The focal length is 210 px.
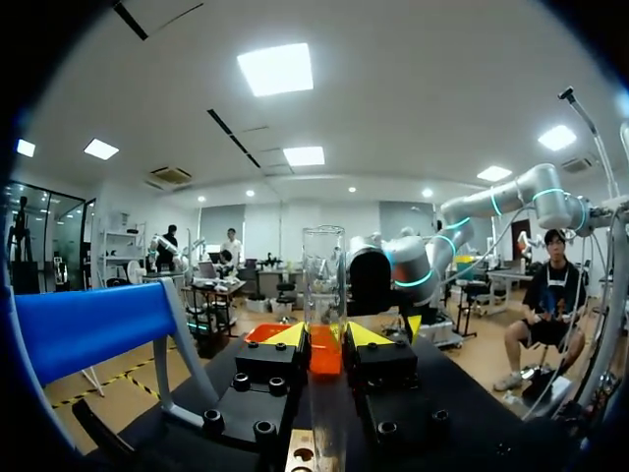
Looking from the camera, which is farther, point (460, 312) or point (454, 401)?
point (460, 312)

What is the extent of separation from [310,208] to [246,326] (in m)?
3.53

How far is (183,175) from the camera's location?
318.5 cm

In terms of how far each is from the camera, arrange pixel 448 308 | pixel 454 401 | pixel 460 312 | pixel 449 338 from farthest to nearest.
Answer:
pixel 448 308
pixel 460 312
pixel 449 338
pixel 454 401

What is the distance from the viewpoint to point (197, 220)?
18.083ft

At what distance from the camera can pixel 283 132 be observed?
2383 millimetres

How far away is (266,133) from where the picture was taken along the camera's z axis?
235.9 cm

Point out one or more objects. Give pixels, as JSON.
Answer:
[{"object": "rack", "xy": [300, 455]}, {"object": "tube", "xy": [323, 276]}]

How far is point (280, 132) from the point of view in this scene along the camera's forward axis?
7.814ft

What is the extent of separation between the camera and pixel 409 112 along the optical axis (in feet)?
6.22

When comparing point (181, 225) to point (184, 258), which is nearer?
point (184, 258)

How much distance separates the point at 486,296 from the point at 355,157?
370.1 centimetres

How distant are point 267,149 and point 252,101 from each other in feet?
3.72

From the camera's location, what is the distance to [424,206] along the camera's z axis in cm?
539.6

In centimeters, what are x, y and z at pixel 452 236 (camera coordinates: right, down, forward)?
(43.2, -3.3, 61.4)

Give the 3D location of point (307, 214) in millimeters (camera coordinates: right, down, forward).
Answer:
(-469, -820, 5431)

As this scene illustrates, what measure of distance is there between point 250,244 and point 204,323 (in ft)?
11.61

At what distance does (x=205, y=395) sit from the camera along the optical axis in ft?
0.68
